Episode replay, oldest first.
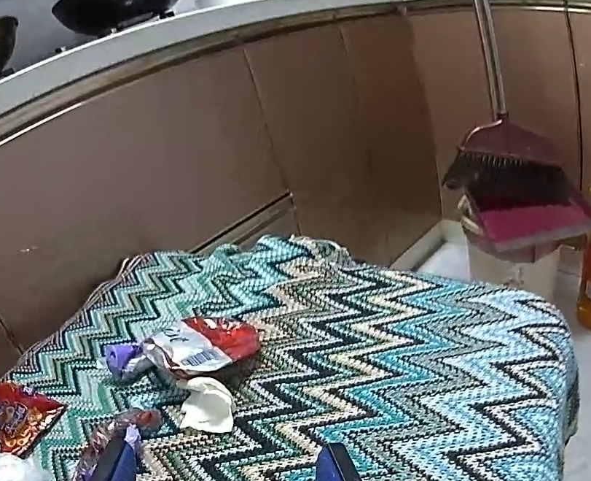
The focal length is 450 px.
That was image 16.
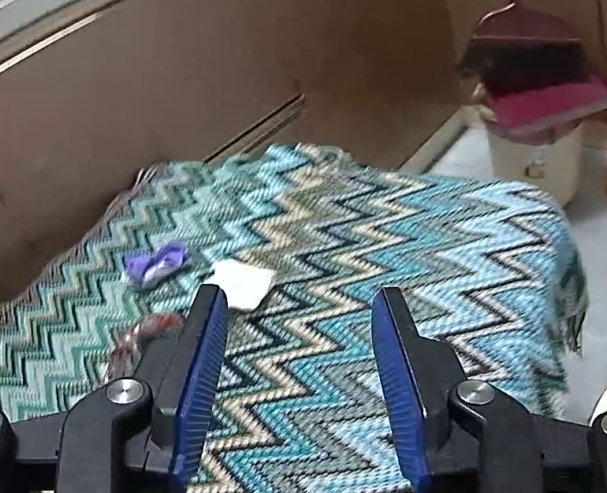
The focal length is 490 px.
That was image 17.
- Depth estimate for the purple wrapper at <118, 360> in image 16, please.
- Roughly 39.2 cm from the viewpoint.
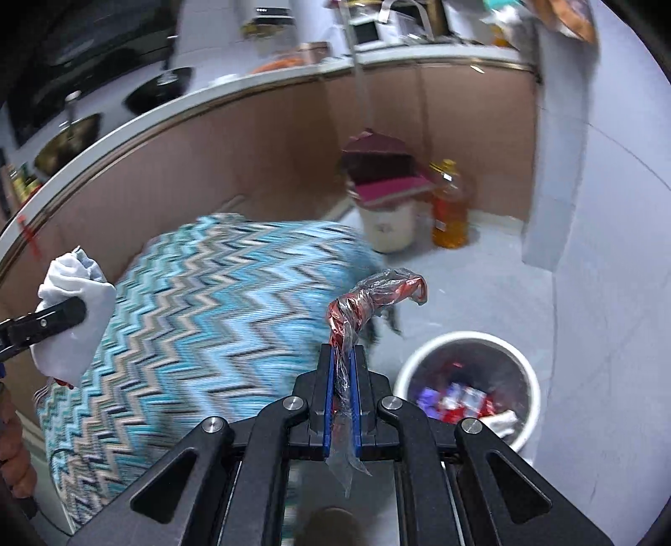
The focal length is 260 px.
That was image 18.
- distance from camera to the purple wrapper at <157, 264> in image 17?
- The camera is 49.9 cm from the purple wrapper at <157, 264> in image 17.
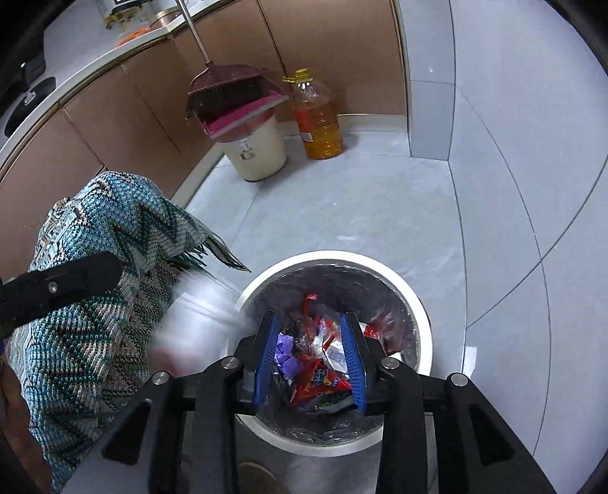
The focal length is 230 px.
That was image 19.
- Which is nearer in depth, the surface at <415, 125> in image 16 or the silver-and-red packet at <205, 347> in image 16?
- The nearer one is the silver-and-red packet at <205, 347> in image 16.
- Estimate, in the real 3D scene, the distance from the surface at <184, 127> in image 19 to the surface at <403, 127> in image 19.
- About 94.3 cm apart.
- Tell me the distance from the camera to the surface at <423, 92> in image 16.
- The camera is 121.4 cm from the surface at <423, 92> in image 16.
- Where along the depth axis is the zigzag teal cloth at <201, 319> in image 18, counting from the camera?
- Approximately 29.2 cm.
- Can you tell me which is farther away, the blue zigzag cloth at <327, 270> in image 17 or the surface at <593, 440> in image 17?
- The blue zigzag cloth at <327, 270> in image 17 lies farther out.
